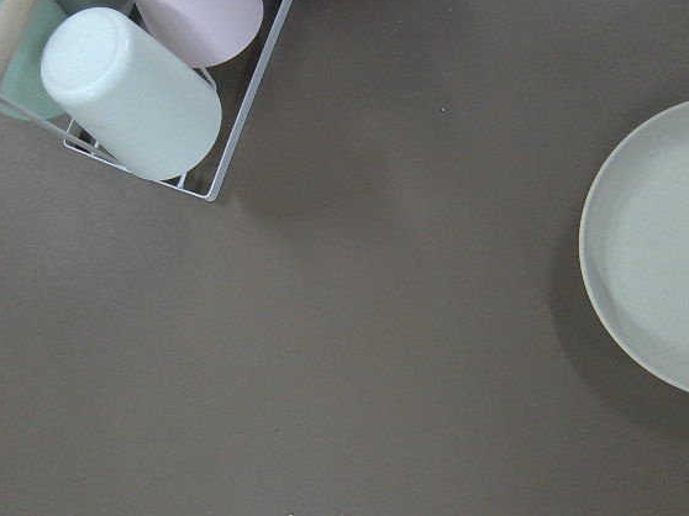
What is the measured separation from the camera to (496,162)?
420mm

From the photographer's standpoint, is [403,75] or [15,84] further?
[403,75]

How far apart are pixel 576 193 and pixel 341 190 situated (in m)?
0.168

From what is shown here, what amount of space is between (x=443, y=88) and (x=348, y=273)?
0.154 meters

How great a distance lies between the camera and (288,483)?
0.414 meters

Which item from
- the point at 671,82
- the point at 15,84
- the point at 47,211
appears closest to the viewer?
the point at 15,84

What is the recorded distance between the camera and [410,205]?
0.424 m

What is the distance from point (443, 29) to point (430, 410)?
28.1cm

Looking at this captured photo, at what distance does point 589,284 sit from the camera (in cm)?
38.2

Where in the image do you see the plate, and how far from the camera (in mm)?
(667,243), 399 mm

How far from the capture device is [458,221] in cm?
41.9

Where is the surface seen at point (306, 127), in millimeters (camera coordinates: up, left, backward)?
(99, 29, -439)

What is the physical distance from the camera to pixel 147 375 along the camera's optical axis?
43.5 cm

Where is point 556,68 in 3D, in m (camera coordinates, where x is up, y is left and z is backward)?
(0.137, -0.153, -0.421)

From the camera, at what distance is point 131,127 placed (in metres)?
0.310

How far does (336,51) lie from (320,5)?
0.129 ft

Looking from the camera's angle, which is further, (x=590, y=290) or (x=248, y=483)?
(x=248, y=483)

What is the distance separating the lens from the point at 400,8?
43.9cm
